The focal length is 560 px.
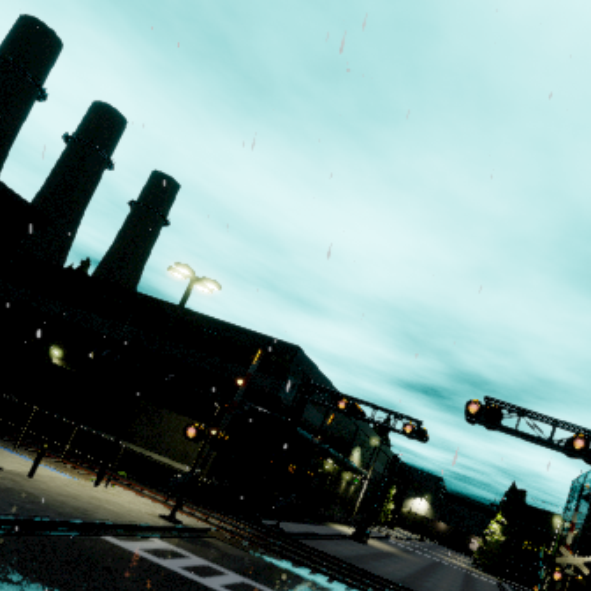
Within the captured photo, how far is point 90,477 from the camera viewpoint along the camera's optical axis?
86.7 ft

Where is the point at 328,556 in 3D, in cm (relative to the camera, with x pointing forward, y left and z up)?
(2804, -169, -1407)

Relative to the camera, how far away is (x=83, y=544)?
15063mm

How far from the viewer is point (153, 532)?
1956 cm

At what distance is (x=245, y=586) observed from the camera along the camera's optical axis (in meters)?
16.3

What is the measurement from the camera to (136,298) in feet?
135

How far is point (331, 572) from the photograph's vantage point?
23.7 metres

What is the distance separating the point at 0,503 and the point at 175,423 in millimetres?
16186

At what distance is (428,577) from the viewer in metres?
38.6

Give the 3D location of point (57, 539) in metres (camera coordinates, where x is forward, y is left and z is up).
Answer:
(14.73, 6.05, -6.43)

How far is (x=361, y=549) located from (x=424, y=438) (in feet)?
55.4

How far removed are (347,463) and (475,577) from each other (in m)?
24.9

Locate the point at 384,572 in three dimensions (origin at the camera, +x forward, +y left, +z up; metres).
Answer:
(32.12, -5.44, -17.43)

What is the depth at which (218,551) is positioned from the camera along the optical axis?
20494 mm

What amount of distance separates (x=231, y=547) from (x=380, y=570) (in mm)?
14670

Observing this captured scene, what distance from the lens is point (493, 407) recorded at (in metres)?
20.1
